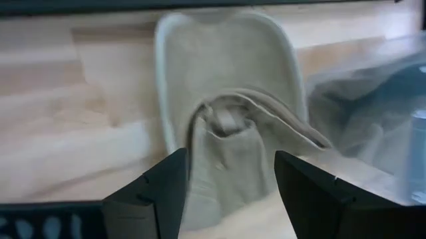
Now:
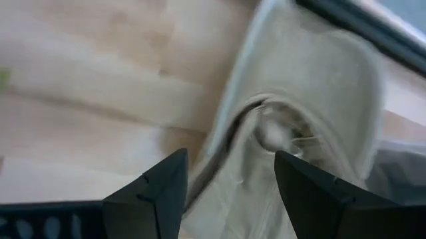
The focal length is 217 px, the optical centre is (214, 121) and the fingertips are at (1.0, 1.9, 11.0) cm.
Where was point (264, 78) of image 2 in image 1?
[195, 85]
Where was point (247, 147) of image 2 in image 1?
[210, 142]
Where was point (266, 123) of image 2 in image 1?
[216, 116]
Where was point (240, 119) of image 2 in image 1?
[192, 125]
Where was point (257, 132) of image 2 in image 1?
[214, 126]
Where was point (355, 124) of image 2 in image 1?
[282, 82]
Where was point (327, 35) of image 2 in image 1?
[229, 19]
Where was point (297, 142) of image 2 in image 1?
[247, 115]
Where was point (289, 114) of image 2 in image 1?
[230, 99]
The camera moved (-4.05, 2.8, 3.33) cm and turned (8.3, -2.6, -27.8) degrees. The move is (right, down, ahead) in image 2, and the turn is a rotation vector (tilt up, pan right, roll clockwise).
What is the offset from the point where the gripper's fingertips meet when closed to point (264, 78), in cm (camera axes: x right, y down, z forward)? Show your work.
In image 1: (195, 85)
Lens distortion: small
With the camera's turn undone = (195, 85) rotated by (-8.3, 2.6, 27.8) degrees = (216, 113)
Parallax in x = 216 − 264 = -48 px
Pixels from centre = 216 − 214 = 2 px
Depth = (focal length × move right − pixels from centre × move ahead) / parallax = (217 × (-4.05) − 2 × 3.33) / (-48) = (-878.85 − 6.66) / (-48) = -885.51 / (-48) = 18.4 cm
Right of the camera = (x − centre x) × depth / focal length = (264 − 214) × 18.4 / 217 = 4.2 cm
Down from the camera = (y − centre y) × depth / focal length = (78 − 121) × 18.4 / 217 = -3.6 cm
From the fingertips = (right, down, depth) − fingertips = (4.2, -3.6, 18.4) − (1.0, 1.9, 11.0) = (3.2, -5.5, 7.4) cm
Would closing now pinch that exact spot? no
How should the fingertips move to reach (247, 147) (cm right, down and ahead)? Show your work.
In image 1: (210, 142)
Lens distortion: small
With the camera's turn undone = (210, 142) rotated by (-8.3, 2.6, 27.8) degrees = (202, 171)
Parallax in x = 202 − 247 = -45 px
Pixels from centre = 202 − 214 = -12 px
Depth = (focal length × move right − pixels from centre × move ahead) / parallax = (217 × (-4.05) − (-12) × 3.33) / (-45) = (-878.85 − (-39.96)) / (-45) = -838.89 / (-45) = 18.6 cm
Right of the camera = (x − centre x) × depth / focal length = (247 − 214) × 18.6 / 217 = 2.8 cm
Down from the camera = (y − centre y) × depth / focal length = (147 − 121) × 18.6 / 217 = 2.2 cm
From the fingertips = (right, down, depth) − fingertips = (2.8, 2.2, 18.6) − (1.0, 1.9, 11.0) = (1.8, 0.3, 7.6) cm
Would closing now pinch that exact spot? no
